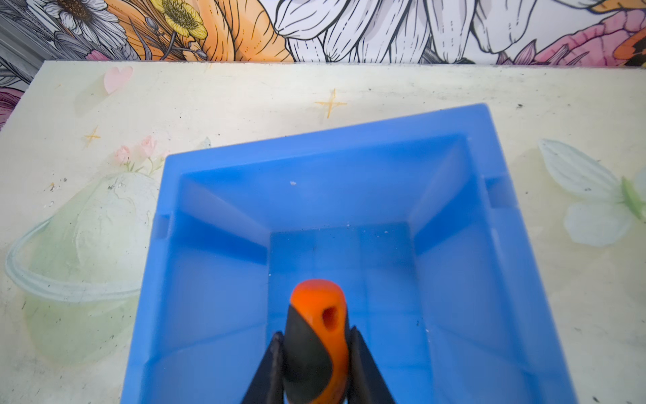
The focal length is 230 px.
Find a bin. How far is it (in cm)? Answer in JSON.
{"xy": [332, 164], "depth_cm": 10.6}
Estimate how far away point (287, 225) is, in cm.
19.3
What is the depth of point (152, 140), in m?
0.272
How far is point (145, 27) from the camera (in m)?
0.305
